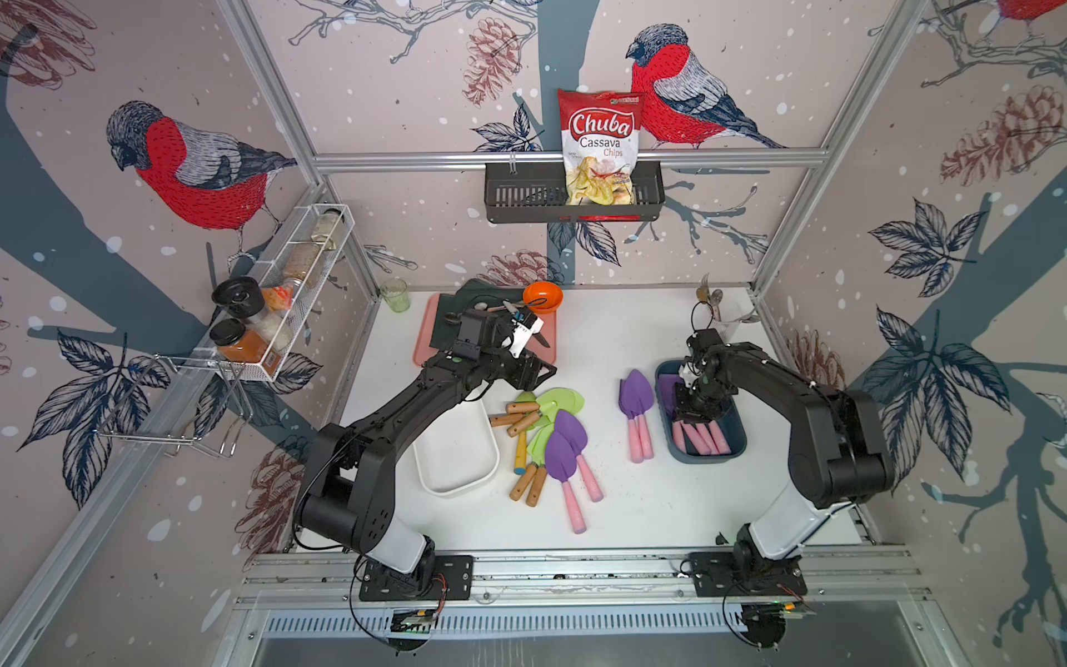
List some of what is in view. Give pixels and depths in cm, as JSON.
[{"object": "black lid spice jar", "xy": [242, 296], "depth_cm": 62.9}, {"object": "white wire spice rack", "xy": [259, 348], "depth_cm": 64.2}, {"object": "orange spice jar", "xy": [235, 341], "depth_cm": 60.2}, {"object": "Chuba cassava chips bag", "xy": [599, 131], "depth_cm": 83.3}, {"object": "green shovel yellow handle", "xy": [519, 467], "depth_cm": 84.9}, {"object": "small green glass cup", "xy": [395, 290], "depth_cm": 118.0}]
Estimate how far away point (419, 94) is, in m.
0.870
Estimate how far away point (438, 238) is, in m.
1.161
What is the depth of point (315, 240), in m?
0.855
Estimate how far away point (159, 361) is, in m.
0.601
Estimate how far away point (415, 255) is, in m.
1.203
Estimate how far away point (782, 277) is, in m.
1.188
